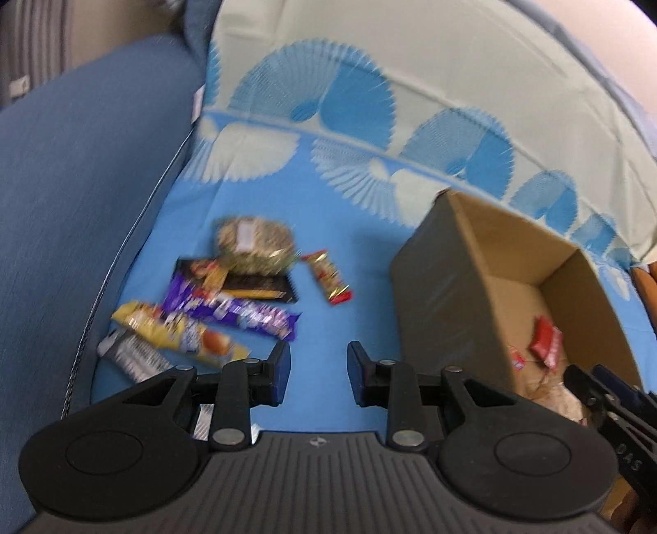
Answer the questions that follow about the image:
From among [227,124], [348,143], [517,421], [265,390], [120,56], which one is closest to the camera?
[517,421]

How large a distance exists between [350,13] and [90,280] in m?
0.488

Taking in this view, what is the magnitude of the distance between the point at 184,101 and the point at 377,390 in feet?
1.299

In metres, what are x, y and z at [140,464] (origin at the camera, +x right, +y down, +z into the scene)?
(-0.035, 0.037, 0.044)

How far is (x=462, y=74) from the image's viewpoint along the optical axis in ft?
1.330

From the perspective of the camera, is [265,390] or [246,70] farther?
[246,70]

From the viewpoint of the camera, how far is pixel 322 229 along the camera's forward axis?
0.382 m

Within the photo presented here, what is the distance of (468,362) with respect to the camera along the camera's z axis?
200 millimetres

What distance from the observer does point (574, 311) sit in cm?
33.6

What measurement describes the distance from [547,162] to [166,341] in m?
0.762

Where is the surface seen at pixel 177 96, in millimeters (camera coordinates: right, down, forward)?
(-176, -219, 297)

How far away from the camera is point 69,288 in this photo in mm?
156

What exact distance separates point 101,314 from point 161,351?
63 mm

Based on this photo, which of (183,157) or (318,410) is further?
(183,157)

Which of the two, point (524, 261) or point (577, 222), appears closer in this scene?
point (524, 261)

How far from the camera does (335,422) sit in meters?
0.236

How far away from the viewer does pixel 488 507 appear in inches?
1.36

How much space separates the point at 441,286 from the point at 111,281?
0.969ft

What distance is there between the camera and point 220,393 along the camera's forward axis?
0.261ft

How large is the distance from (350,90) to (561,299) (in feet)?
1.539

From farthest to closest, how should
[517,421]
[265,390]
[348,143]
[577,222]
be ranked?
1. [577,222]
2. [348,143]
3. [265,390]
4. [517,421]

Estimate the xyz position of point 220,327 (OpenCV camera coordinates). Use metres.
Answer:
(-0.088, 0.046, 0.256)

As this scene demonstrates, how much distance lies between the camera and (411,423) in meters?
0.065
